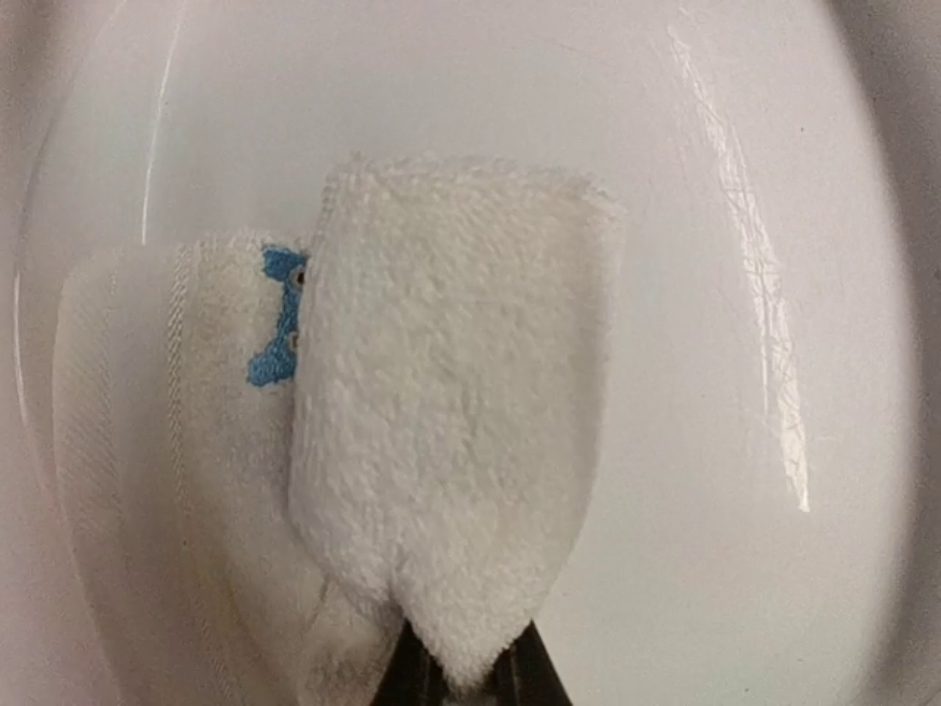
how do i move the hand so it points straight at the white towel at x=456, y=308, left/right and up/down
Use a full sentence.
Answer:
Along its own axes, the gripper should go toward the white towel at x=456, y=308 by 0.003 m left and 0.063 m up.
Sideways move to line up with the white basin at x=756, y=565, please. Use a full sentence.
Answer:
Centering the tool tip on the white basin calls for a sideways translation of 0.078 m right.
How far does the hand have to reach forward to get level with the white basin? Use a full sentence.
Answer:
The approach depth from the fingertips to the white basin is about 0.017 m.
